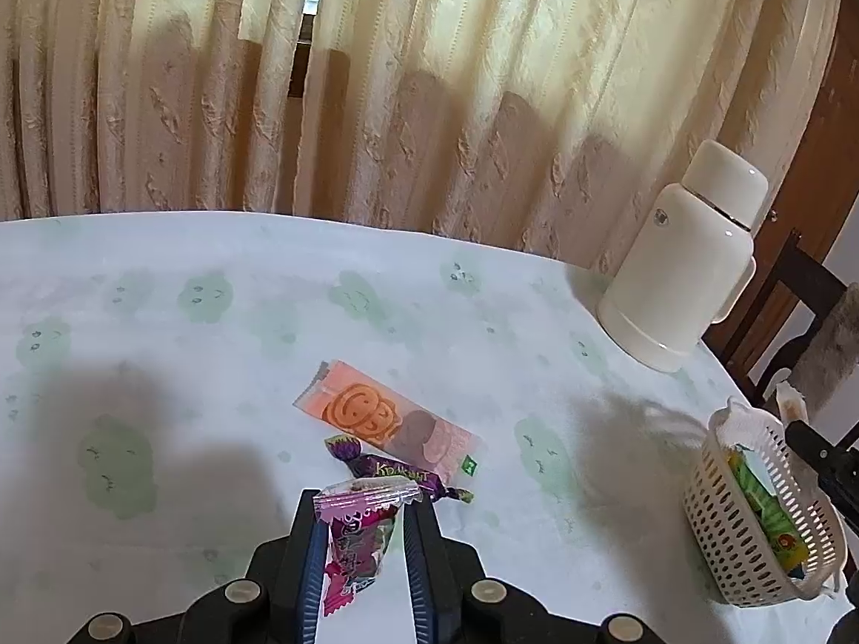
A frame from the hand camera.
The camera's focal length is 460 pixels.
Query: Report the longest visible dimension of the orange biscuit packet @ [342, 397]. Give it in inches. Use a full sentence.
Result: The true length of the orange biscuit packet @ [342, 397], not its pixel size, is 4.6 in.
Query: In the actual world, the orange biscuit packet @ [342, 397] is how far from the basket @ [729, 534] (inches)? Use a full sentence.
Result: The distance separating the orange biscuit packet @ [342, 397] and the basket @ [729, 534] is roughly 11.0 in.
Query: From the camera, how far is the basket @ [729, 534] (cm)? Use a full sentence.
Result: The basket @ [729, 534] sits 22.0 cm from the camera.
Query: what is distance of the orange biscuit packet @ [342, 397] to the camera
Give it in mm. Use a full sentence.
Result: In this image, the depth of the orange biscuit packet @ [342, 397] is roughly 287 mm.
